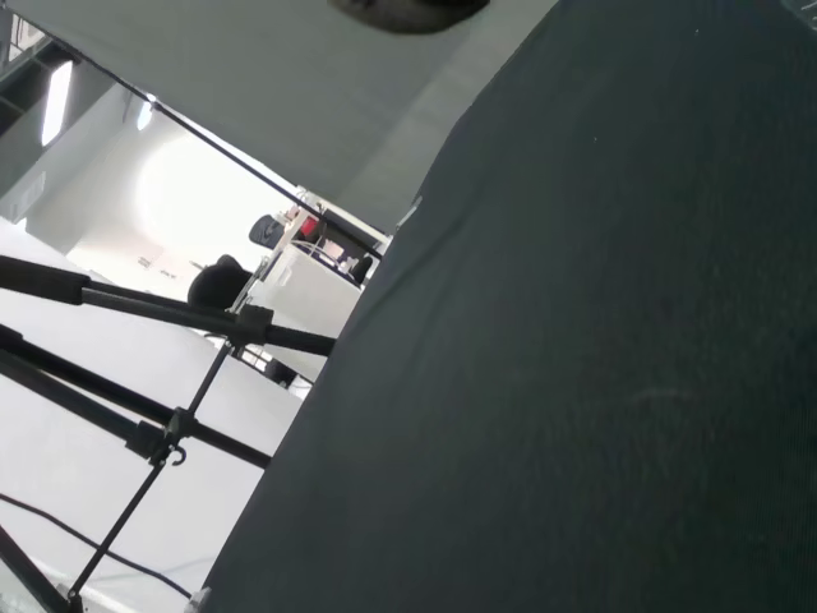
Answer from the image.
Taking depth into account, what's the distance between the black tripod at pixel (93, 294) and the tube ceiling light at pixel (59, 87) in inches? 276.0 inches
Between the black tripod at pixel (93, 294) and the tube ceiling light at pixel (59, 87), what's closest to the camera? the black tripod
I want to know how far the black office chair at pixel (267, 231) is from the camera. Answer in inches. 244.5 inches
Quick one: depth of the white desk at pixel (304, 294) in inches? 102.3 inches
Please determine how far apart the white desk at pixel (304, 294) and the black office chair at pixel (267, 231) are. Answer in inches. 147.2 inches
